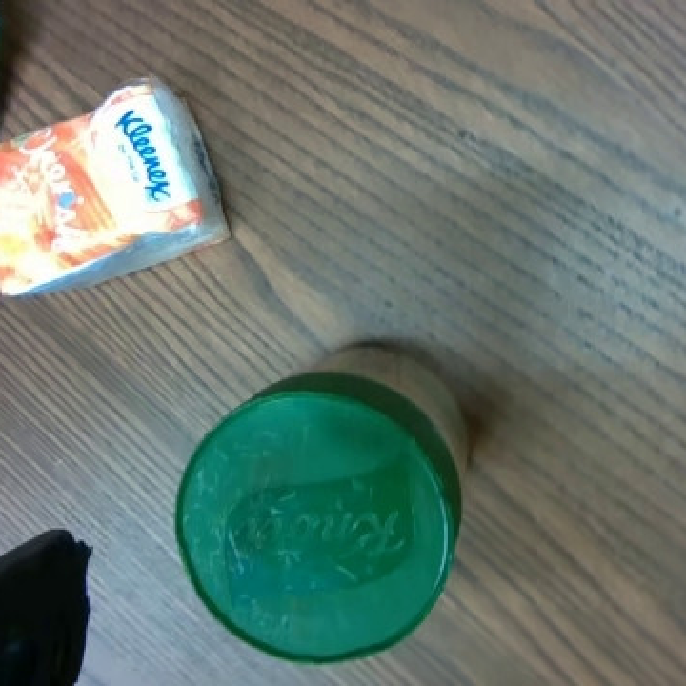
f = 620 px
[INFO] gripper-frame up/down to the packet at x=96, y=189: up 0.034 m
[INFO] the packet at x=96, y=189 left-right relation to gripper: left
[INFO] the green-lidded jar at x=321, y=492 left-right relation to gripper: left
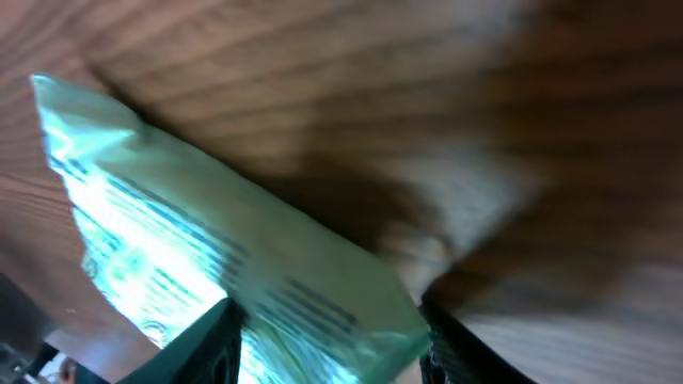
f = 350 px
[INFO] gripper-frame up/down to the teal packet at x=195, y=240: up 0.021 m
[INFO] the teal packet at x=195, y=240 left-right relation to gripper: left
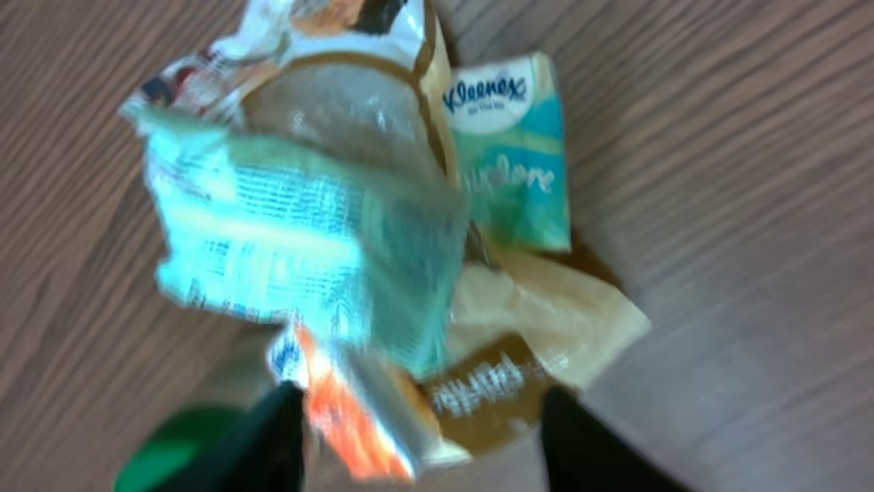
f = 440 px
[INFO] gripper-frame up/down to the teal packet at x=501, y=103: up 0.051 m
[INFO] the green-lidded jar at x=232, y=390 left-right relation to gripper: left
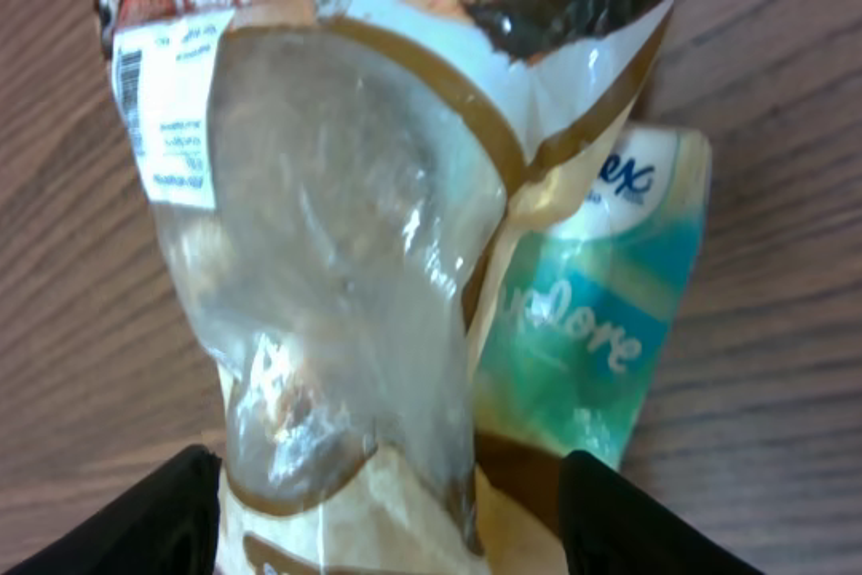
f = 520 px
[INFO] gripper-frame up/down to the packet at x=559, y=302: up 0.027 m
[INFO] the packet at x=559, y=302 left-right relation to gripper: right
